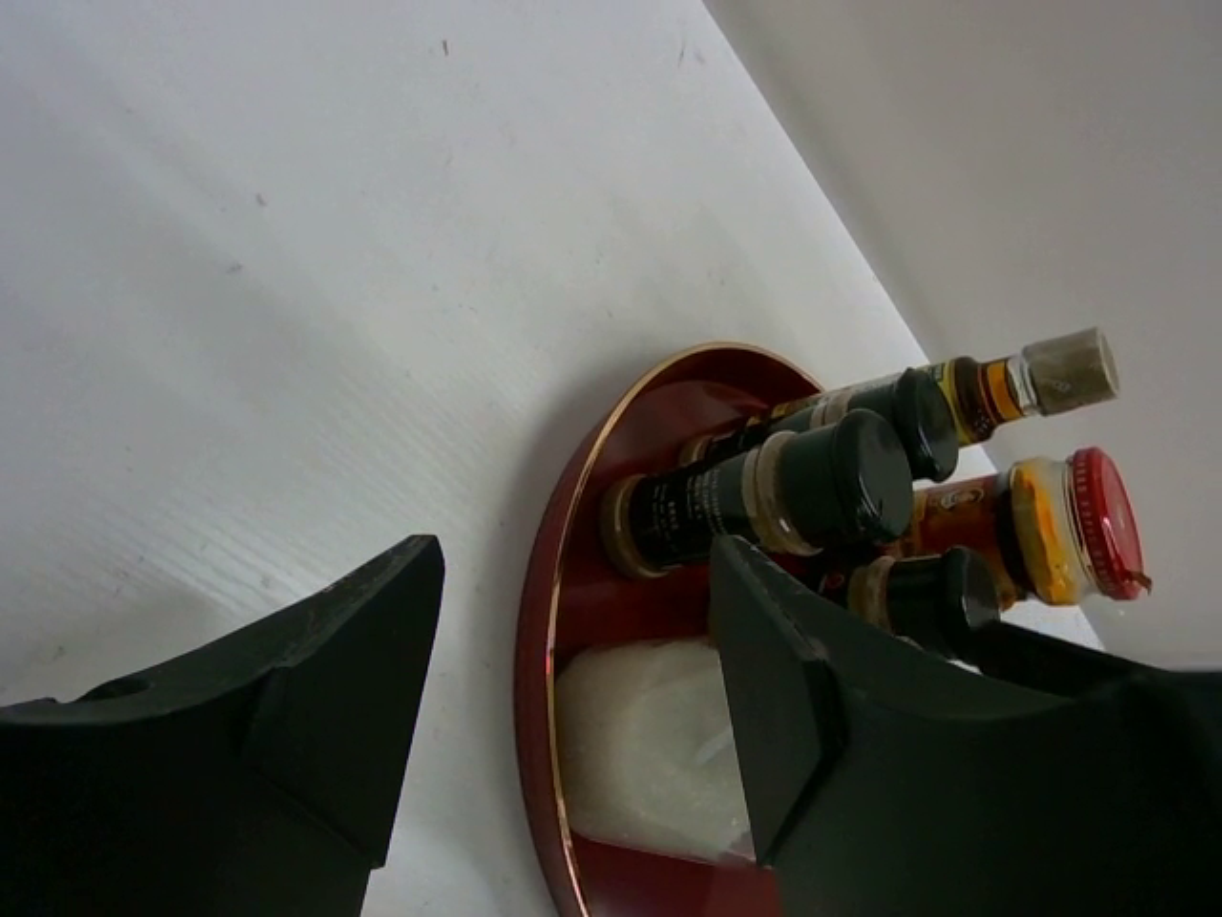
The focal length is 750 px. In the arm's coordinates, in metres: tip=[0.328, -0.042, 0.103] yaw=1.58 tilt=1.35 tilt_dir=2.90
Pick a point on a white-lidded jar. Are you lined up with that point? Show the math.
White-lidded jar: at (650, 746)
Going straight down, the gripper lands at: (347, 607)
Offset right in the image ≈ 0.076 m
Offset up in the image ≈ -0.037 m
Image right, in the arm's axes = (cos(yaw), sin(yaw)) = (cos(1.58), sin(1.58)) = (-0.009, 1.000)
Image up, in the arm's axes = (-sin(yaw), cos(yaw)) = (-1.000, -0.009)
Move = offset right × image right + offset up × image up = 0.076 × (-0.009, 1.000) + (-0.037) × (-1.000, -0.009) = (0.036, 0.076) m
Goal = tip + move = (0.328, -0.042) + (0.036, 0.076) = (0.364, 0.034) m
Length of the move = √(0.036² + 0.076²) = 0.084 m
Lined up (within 0.02 m)? 0.084 ≥ 0.02, so no
